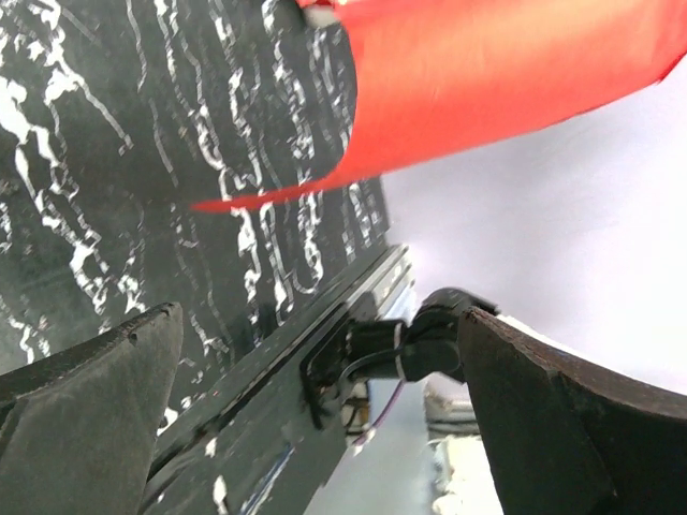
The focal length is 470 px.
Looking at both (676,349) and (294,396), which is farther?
(676,349)

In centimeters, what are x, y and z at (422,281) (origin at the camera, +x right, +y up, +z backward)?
(12.7, -3.9, -75.8)

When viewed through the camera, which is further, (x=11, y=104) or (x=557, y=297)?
(x=557, y=297)

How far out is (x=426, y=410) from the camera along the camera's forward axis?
775 mm

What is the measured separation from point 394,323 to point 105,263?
300mm

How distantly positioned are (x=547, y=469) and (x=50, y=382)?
3.80 inches

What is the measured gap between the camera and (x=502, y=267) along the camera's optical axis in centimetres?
70.3

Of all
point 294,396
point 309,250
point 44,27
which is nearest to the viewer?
point 44,27

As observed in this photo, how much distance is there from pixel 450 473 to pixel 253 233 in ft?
2.17

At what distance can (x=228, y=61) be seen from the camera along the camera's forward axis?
0.36 meters

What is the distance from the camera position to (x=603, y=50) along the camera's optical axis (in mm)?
209

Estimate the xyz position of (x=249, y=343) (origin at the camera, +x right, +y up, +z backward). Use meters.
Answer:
(-0.070, -0.064, -0.343)

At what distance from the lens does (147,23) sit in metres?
0.28

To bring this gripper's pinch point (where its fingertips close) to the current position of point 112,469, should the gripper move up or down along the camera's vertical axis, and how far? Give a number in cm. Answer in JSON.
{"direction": "down", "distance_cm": 2.8}

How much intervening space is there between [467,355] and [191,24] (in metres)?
0.30

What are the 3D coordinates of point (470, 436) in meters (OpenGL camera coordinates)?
(0.205, -0.289, -0.753)

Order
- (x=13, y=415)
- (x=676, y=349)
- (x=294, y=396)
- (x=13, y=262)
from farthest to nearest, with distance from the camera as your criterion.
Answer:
(x=676, y=349) → (x=294, y=396) → (x=13, y=262) → (x=13, y=415)

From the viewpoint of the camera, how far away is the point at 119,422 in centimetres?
10.4

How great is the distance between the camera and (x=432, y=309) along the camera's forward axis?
440mm

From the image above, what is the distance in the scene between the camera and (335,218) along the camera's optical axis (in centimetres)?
51.9

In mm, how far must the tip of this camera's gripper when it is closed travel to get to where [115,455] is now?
69

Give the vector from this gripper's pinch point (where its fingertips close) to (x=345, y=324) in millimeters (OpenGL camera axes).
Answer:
(10, -52, -341)

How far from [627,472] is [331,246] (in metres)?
0.44

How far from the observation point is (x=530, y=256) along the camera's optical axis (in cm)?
68.4

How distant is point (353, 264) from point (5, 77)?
1.317ft

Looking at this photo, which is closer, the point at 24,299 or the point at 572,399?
the point at 572,399

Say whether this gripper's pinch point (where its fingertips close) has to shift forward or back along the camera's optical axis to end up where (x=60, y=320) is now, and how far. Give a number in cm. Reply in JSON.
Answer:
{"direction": "forward", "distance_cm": 5.9}
